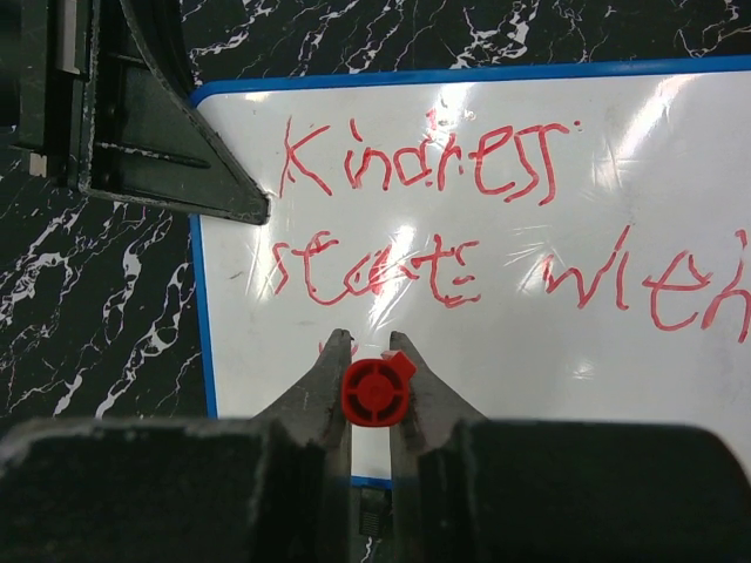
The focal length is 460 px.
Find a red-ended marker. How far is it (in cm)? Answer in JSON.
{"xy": [377, 384], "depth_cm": 9.1}
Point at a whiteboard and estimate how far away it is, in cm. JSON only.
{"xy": [543, 222], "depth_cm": 20.6}
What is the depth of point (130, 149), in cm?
20.6
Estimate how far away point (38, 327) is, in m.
0.357
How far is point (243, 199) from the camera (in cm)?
22.3
